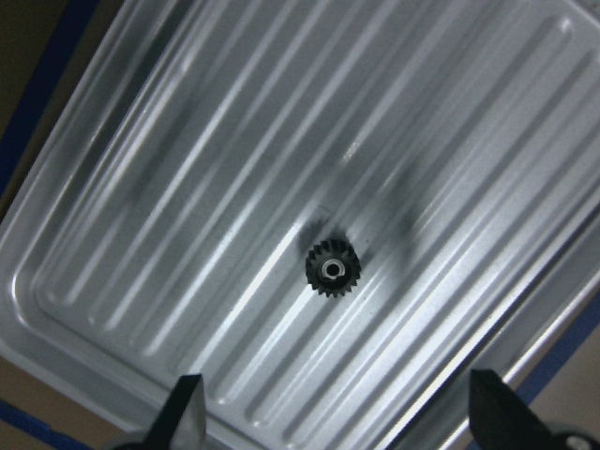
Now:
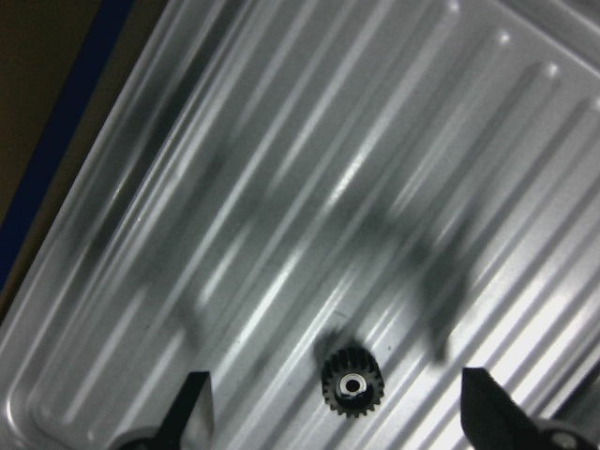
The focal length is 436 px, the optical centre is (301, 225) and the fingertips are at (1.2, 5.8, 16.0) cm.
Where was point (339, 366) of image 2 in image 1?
[322, 251]
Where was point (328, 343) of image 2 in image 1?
[312, 234]
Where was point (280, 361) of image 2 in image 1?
[269, 251]
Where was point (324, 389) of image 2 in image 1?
[308, 272]
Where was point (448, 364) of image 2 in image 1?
[414, 262]
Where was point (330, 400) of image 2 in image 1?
[313, 282]
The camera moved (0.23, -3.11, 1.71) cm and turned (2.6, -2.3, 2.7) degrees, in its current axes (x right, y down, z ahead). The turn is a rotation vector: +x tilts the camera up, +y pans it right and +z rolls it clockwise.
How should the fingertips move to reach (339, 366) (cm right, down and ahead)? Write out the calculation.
Same point in image 1: (322, 251)
Lens distortion: small
With the camera's turn undone = (322, 251) rotated by (-2.6, 2.3, -2.7) degrees = (341, 270)
Shift in y = 270 - 366 = -96 px
Pixels from centre = 270 - 225 = 45 px
Depth = (focal length × move down - pixels from centre × move ahead) / shift = (436 × (-3.11) - 45 × 1.71) / (-96) = (-1355.96 - 76.95) / (-96) = -1432.91 / (-96) = 14.9 cm
Right of the camera = (x - centre x) × depth / focal length = (339 - 301) × 14.9 / 436 = 1.3 cm
Down from the camera = (y - centre y) × depth / focal length = (366 - 225) × 14.9 / 436 = 4.8 cm
Offset = (right, down, depth) - fingertips = (1.3, 4.8, 14.9) - (1.2, 5.8, 16.0) = (0.1, -1.0, -1.1) cm
Between the fingers? yes
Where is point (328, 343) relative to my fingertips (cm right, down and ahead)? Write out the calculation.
Same point in image 1: (312, 234)
Lens distortion: small
With the camera's turn undone = (312, 234) rotated by (-2.6, 2.3, -2.7) degrees = (330, 253)
Shift in y = 253 - 343 = -90 px
Pixels from centre = 253 - 225 = 28 px
Depth = (focal length × move down - pixels from centre × move ahead) / shift = (436 × (-3.11) - 28 × 1.71) / (-90) = (-1355.96 - 47.88) / (-90) = -1403.84 / (-90) = 15.6 cm
Right of the camera = (x - centre x) × depth / focal length = (328 - 301) × 15.6 / 436 = 1.0 cm
Down from the camera = (y - centre y) × depth / focal length = (343 - 225) × 15.6 / 436 = 4.2 cm
Offset = (right, down, depth) - fingertips = (1.0, 4.2, 15.6) - (1.2, 5.8, 16.0) = (-0.2, -1.6, -0.4) cm
Between the fingers? maybe
